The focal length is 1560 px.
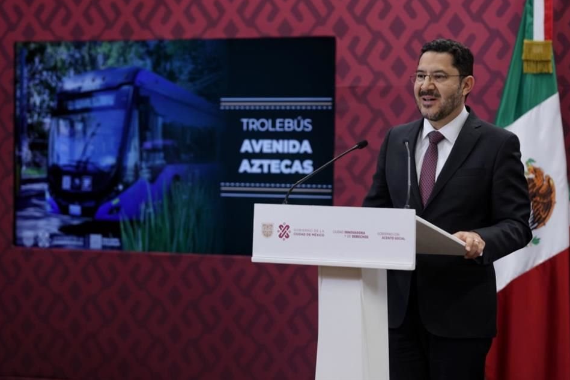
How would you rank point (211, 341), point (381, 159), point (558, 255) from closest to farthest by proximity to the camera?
point (381, 159) < point (558, 255) < point (211, 341)

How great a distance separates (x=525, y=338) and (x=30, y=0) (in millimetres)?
3588

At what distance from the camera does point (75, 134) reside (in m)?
8.88

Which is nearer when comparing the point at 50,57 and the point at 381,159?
the point at 381,159

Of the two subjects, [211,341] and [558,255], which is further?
[211,341]

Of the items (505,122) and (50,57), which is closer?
(505,122)

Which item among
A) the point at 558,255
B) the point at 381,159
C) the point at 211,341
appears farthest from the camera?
the point at 211,341

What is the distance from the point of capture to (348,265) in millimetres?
3942

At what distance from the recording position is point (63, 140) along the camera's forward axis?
8913 mm

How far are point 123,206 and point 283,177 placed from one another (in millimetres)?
988

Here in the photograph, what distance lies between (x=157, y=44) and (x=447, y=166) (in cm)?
426

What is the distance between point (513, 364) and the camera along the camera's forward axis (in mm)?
7325

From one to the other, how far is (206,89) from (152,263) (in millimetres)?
1024

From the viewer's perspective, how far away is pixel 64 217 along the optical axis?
29.4ft

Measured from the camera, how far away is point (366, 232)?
12.8 feet

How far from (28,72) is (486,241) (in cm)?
519

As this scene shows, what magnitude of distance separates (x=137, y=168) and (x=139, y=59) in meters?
0.61

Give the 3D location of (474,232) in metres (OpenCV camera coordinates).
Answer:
(0.53, 0.12, 4.34)

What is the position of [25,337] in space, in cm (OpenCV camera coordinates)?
(-152, 86, 914)

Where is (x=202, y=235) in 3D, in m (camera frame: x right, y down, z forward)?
(-0.46, 0.25, 8.61)

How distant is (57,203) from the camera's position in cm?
895

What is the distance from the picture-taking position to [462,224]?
461 centimetres

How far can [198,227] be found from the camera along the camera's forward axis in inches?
338
